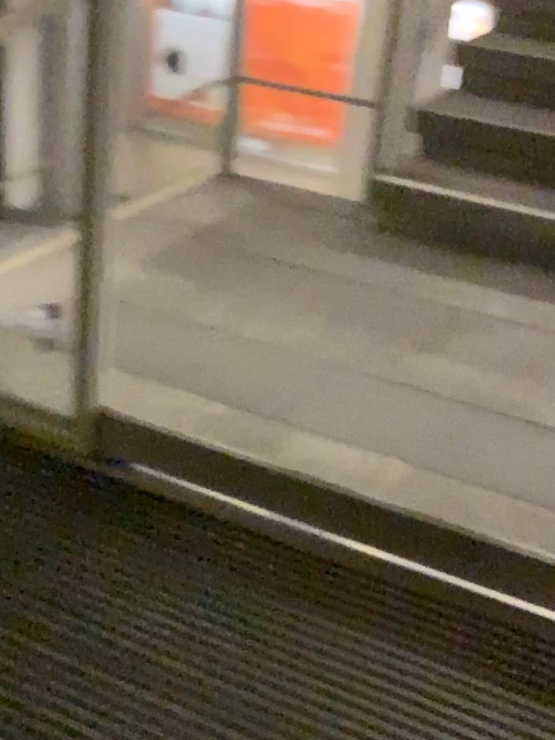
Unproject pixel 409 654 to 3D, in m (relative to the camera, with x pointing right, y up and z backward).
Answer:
(0.23, -0.49, -2.22)

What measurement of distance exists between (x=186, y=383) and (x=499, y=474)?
30.3 inches

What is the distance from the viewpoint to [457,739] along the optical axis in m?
2.04

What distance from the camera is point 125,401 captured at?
296cm

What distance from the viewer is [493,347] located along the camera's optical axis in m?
3.47

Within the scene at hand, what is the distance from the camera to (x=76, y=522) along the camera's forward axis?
97.9 inches

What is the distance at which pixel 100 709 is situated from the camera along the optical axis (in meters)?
2.00

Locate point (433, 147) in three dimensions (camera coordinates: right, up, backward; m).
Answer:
(0.51, 0.73, -4.39)

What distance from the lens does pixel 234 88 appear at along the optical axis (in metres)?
4.46

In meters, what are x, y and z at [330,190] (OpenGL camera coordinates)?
(0.18, 0.60, -4.47)

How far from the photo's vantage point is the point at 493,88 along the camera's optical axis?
14.7 ft

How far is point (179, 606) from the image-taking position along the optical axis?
7.48 feet

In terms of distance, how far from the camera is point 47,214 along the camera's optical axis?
4.30 m

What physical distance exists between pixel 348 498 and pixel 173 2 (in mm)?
2386
